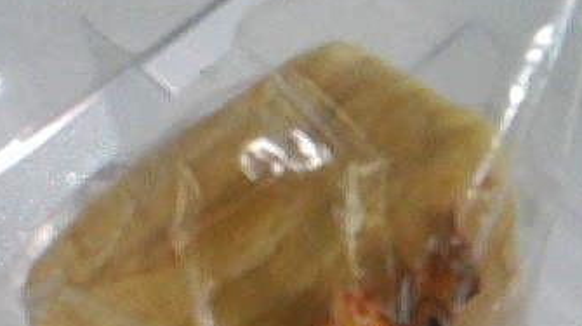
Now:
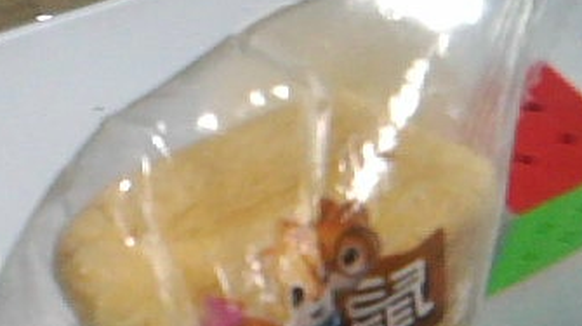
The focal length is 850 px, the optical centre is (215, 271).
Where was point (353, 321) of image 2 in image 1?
moved
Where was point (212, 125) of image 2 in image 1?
moved
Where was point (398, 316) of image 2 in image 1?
moved
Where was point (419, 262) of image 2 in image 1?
moved
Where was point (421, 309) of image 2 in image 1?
moved
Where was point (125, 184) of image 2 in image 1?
moved
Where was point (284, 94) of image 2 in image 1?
moved
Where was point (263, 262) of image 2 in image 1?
moved
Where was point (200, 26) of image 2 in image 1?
out of view
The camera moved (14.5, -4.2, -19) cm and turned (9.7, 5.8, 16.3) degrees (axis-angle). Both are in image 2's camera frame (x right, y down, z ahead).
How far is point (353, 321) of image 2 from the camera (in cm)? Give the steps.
Match in image 1: it moved, so can't triangulate
Depth ≈ 12.0 cm
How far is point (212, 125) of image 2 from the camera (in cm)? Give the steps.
Match in image 1: it moved, so can't triangulate
Depth ≈ 12.4 cm
